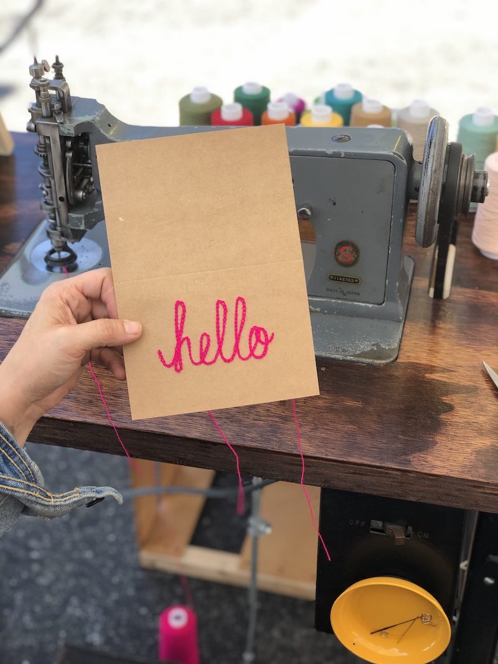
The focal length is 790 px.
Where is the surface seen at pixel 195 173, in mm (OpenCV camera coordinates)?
(-62, -184, 915)

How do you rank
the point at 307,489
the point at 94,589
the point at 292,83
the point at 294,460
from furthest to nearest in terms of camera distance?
the point at 292,83 → the point at 94,589 → the point at 307,489 → the point at 294,460

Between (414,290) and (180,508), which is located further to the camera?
(180,508)

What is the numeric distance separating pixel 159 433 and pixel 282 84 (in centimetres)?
347

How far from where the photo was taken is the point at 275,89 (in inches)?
164

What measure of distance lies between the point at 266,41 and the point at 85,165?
12.4ft

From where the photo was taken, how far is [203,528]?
2.22 metres

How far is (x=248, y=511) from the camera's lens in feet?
7.43

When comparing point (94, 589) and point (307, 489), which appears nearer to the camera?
point (307, 489)

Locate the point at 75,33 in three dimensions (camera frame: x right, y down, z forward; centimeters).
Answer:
(-107, -184, 486)

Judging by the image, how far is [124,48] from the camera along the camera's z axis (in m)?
4.66

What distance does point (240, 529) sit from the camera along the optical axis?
222cm

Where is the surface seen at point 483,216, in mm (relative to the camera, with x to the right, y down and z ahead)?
(410, -202, 1378)

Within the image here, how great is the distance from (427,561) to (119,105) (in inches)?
140

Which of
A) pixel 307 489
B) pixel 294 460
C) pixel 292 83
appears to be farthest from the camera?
pixel 292 83

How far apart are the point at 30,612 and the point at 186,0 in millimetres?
4100

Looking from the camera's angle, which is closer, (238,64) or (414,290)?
(414,290)

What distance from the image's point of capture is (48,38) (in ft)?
15.7

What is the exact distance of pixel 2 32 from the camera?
4770 millimetres

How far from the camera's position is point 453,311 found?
1.28 meters

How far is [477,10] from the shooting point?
4762 mm

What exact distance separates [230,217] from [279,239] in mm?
64

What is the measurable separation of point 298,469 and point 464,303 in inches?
17.3
